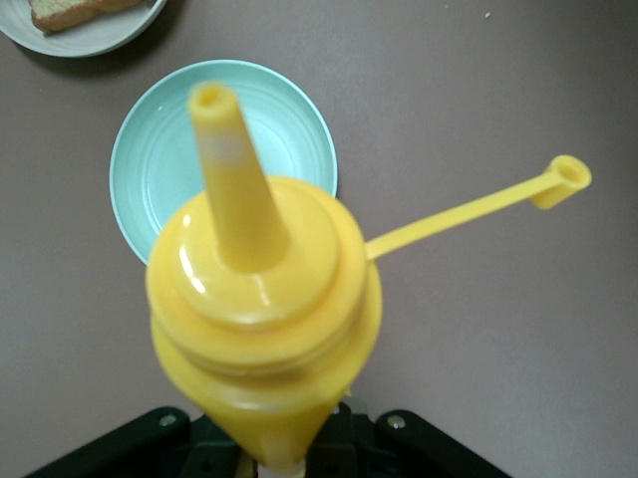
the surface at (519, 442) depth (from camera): 0.328 meters
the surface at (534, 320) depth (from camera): 0.327 meters
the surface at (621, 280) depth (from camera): 0.321 meters
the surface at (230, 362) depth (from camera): 0.065 meters
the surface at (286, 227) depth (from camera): 0.069 meters
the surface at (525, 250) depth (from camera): 0.327 meters
